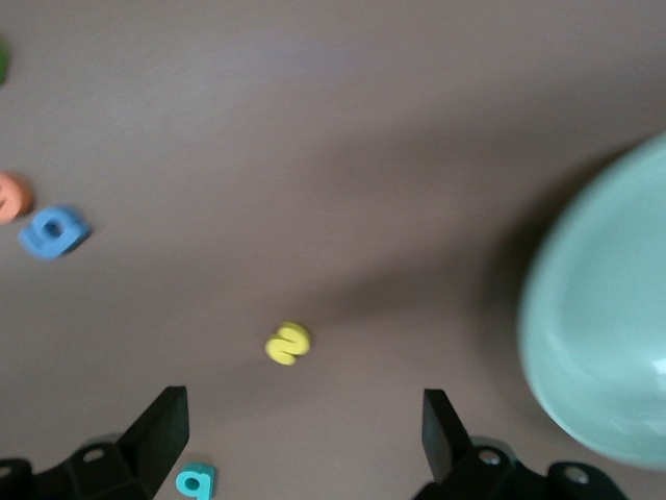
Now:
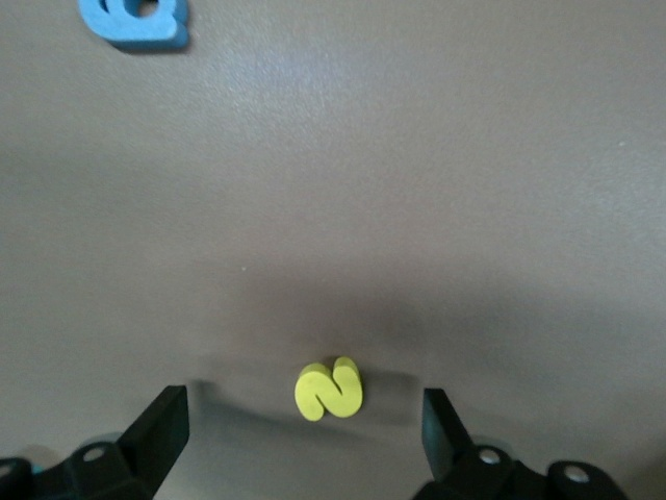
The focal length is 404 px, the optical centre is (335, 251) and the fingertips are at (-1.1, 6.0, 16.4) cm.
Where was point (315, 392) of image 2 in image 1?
[280, 349]
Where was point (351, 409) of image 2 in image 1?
[305, 347]
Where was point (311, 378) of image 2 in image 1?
[274, 344]
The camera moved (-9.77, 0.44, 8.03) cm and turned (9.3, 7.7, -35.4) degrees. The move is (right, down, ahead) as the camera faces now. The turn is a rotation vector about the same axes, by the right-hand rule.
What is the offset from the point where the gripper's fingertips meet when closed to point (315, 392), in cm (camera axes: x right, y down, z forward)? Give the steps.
Same point in image 1: (280, 349)
Lens distortion: small
Without the rotation = (280, 349) rotated by (-9.3, -7.7, 35.4) degrees = (151, 350)
Disparity in x = 151 − 315 = -164 px
Pixels from centre = 151 − 335 = -184 px
Depth = (focal length × move right − pixels from centre × move ahead) ÷ disparity = (404 × (-9.77) − (-184) × 8.03) ÷ (-164) = (-3947.08 − (-1477.52)) ÷ (-164) = -2469.56 ÷ (-164) = 15.1 cm
Right of the camera = (x − centre x) × depth ÷ focal length = (315 − 335) × 15.1 ÷ 404 = -0.7 cm
Down from the camera = (y − centre y) × depth ÷ focal length = (392 − 251) × 15.1 ÷ 404 = 5.3 cm
From the fingertips = (right, down, depth) − fingertips = (-0.7, 5.3, 15.1) − (-1.1, 6.0, 16.4) = (0.4, -0.7, -1.3) cm
Between the fingers? yes
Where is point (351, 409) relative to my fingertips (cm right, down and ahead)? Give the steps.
Same point in image 1: (305, 347)
Lens distortion: small
Without the rotation = (305, 347) rotated by (-9.3, -7.7, 35.4) degrees = (175, 364)
Disparity in x = 175 − 351 = -176 px
Pixels from centre = 175 − 335 = -160 px
Depth = (focal length × move right − pixels from centre × move ahead) ÷ disparity = (404 × (-9.77) − (-160) × 8.03) ÷ (-176) = (-3947.08 − (-1284.8)) ÷ (-176) = -2662.28 ÷ (-176) = 15.1 cm
Right of the camera = (x − centre x) × depth ÷ focal length = (351 − 335) × 15.1 ÷ 404 = 0.6 cm
Down from the camera = (y − centre y) × depth ÷ focal length = (409 − 251) × 15.1 ÷ 404 = 5.9 cm
From the fingertips = (right, down, depth) − fingertips = (0.6, 5.9, 15.1) − (-1.1, 6.0, 16.4) = (1.7, -0.1, -1.3) cm
Between the fingers? yes
